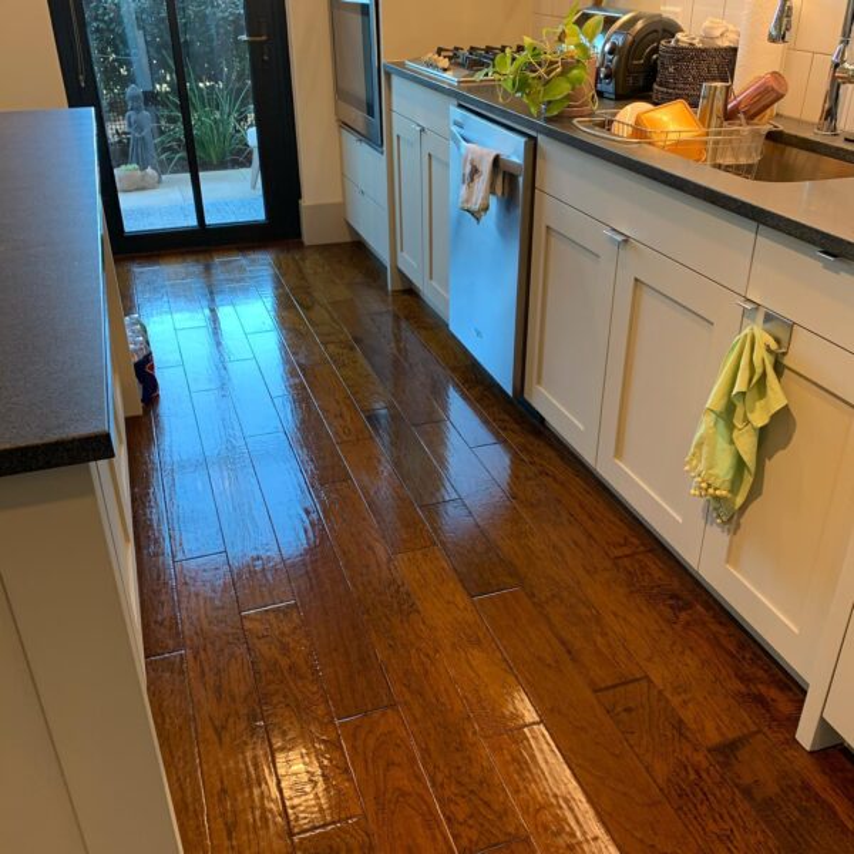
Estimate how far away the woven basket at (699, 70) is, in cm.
227.5
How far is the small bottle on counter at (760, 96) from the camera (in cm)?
206.4
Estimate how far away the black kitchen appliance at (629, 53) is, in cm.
252.1
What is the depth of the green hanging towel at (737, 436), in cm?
158.0
